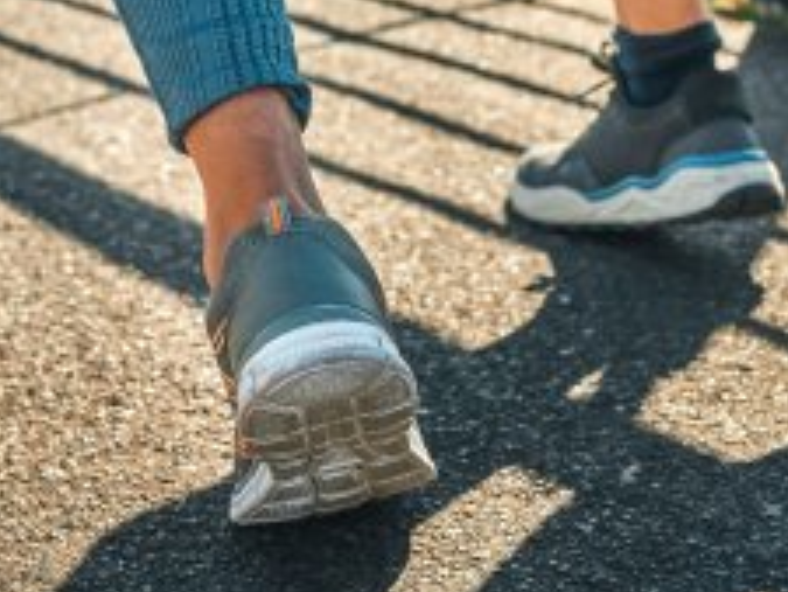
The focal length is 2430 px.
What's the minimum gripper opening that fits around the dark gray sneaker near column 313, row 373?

8.9 centimetres

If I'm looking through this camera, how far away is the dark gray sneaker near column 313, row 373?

123.0 centimetres

